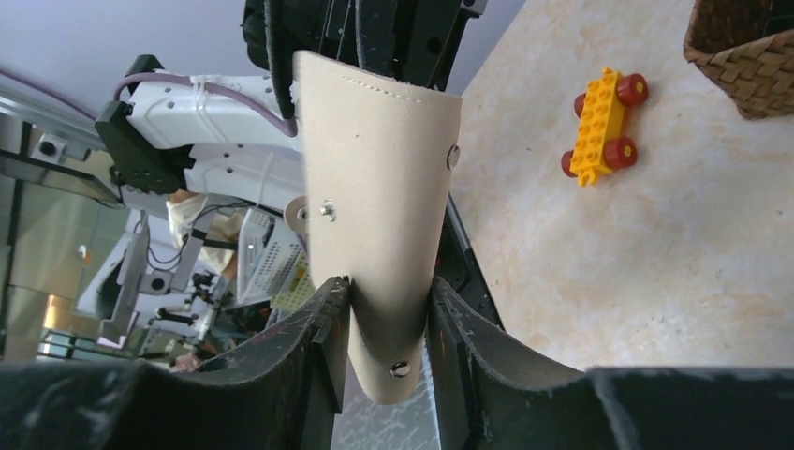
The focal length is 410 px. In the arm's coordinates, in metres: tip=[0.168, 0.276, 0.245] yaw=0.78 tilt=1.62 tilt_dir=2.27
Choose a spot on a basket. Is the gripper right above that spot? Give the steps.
Basket: at (745, 60)
Where the gripper would land: (386, 283)
Offset right in the picture ≈ 0.137 m
Offset up in the picture ≈ 0.140 m
Picture right, in the arm's axes = (cos(yaw), sin(yaw)) = (cos(0.78), sin(0.78)) = (0.711, 0.703)
Picture up, in the arm's axes = (-sin(yaw), cos(yaw)) = (-0.703, 0.711)
Move = offset right * picture right + offset up * picture up = 0.137 * (0.711, 0.703) + 0.140 * (-0.703, 0.711) = (-0.001, 0.196) m
Goal = tip + move = (0.168, 0.276) + (-0.001, 0.196) = (0.167, 0.472) m
Distance to move = sqrt((-0.001)^2 + 0.196^2) = 0.196 m
Lined up (within 0.02 m)? 0.196 >= 0.02, so no
